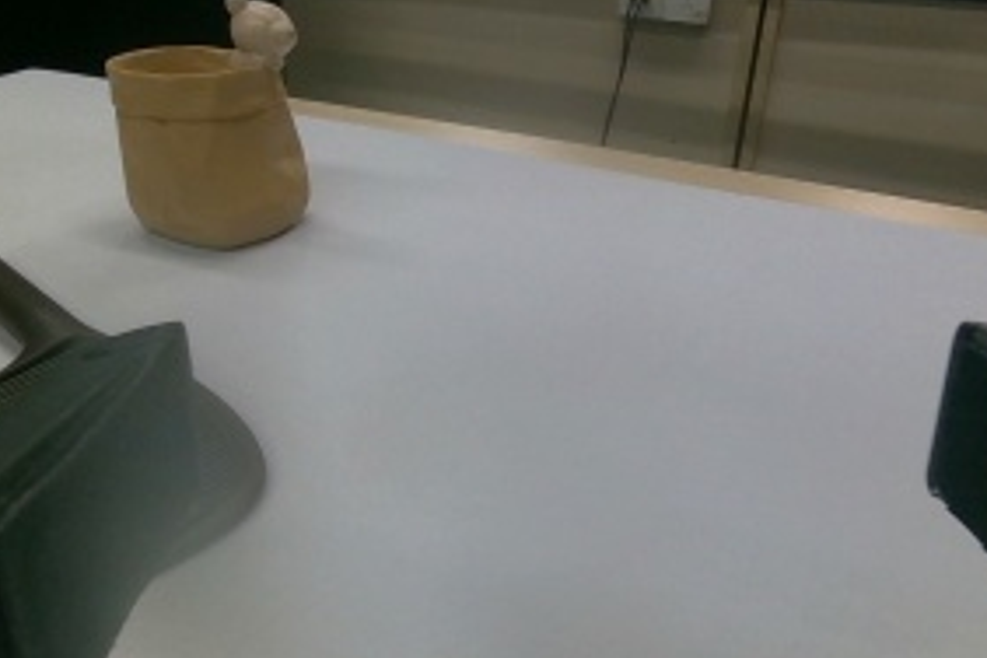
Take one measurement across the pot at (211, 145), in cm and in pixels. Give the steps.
Physical span ≈ 7.4 cm
Edge pixels: (121, 139), (290, 110)
Apparent span = √((290 − 121)² + (139 − 110)²) = 171 px
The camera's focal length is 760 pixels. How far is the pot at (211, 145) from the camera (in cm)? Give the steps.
Distance = focal length × physical span ÷ apparent span = 760 × 7.4 ÷ 171 = 32.9 cm
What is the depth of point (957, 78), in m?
1.271
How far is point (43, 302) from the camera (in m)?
0.271
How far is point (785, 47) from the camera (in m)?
1.373
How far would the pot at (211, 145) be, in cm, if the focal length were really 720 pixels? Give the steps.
Distance = focal length × physical span ÷ apparent span = 720 × 7.4 ÷ 171 = 31.2 cm
